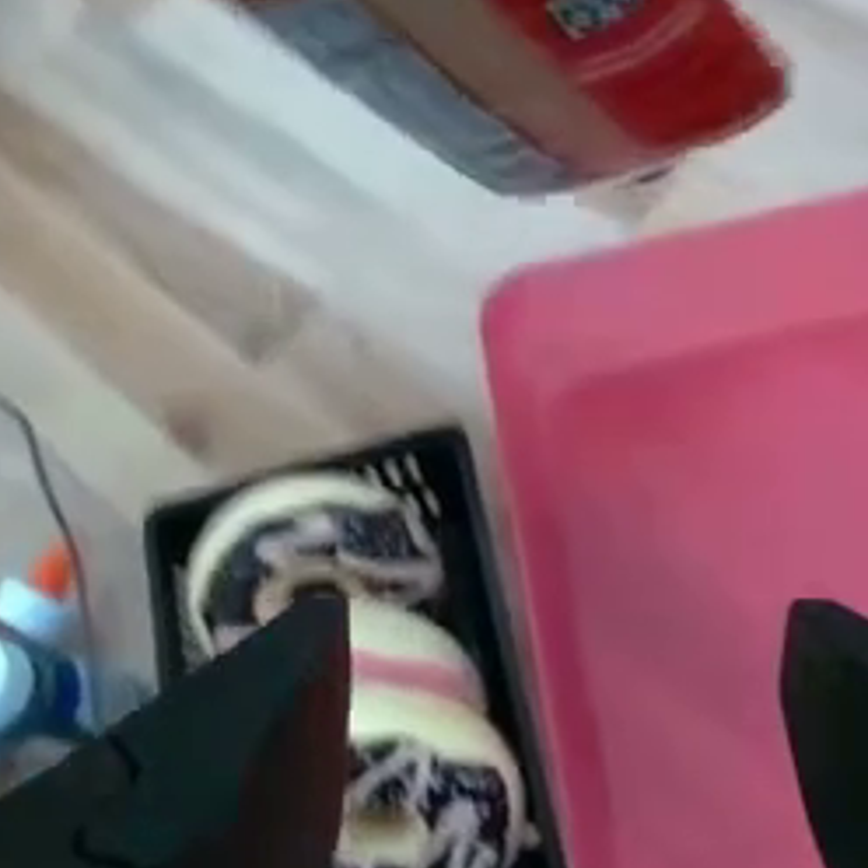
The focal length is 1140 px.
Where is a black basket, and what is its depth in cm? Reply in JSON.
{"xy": [418, 463], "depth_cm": 37.3}
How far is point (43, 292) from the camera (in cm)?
49.4
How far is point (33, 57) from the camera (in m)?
0.548
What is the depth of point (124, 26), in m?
0.544
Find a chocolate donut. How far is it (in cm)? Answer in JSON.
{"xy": [309, 533], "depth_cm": 35.4}
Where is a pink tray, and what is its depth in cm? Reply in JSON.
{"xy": [831, 407], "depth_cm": 40.0}
